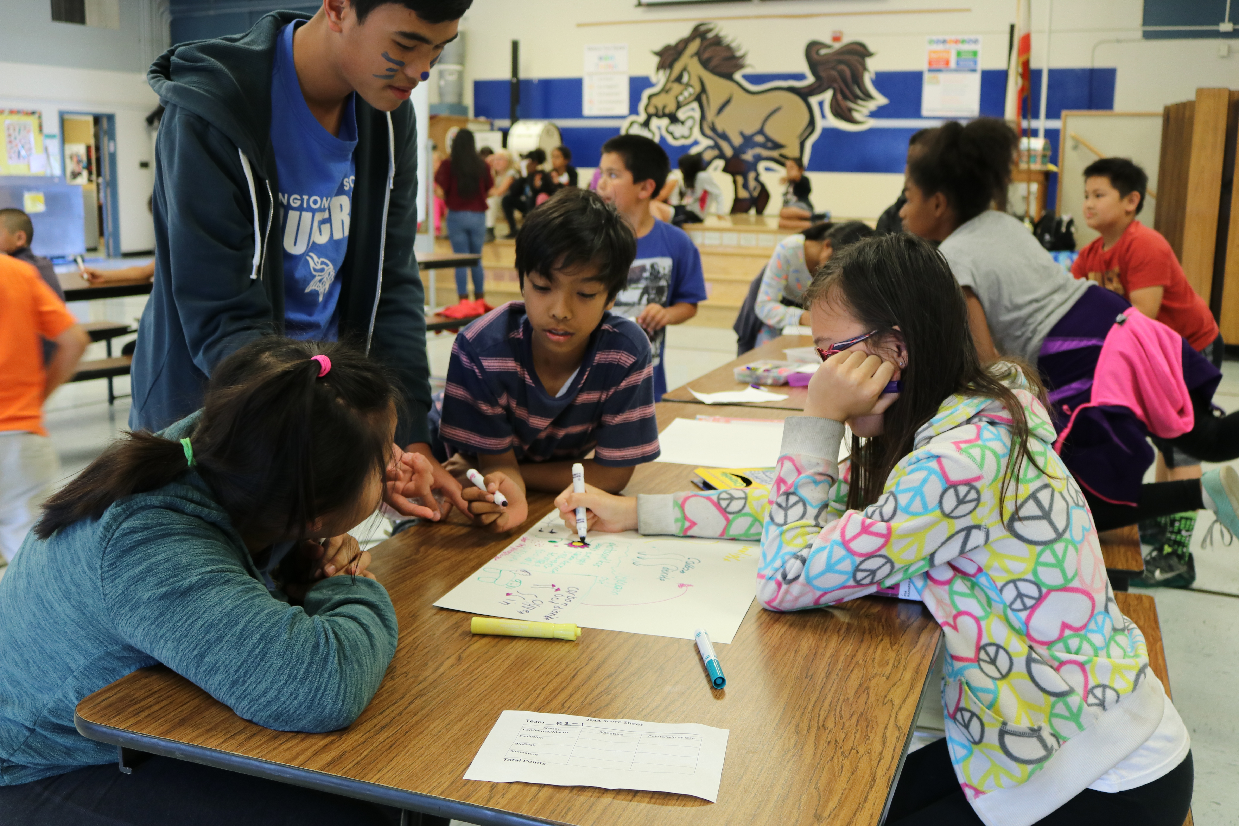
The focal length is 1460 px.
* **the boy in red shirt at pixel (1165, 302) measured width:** 0.44 metres
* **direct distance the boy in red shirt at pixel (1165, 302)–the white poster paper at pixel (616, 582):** 3.06 metres
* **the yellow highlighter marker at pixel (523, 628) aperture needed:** 0.02 metres
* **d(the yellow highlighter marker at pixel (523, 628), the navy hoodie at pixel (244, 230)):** 0.69 metres
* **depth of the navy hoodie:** 1.98 metres
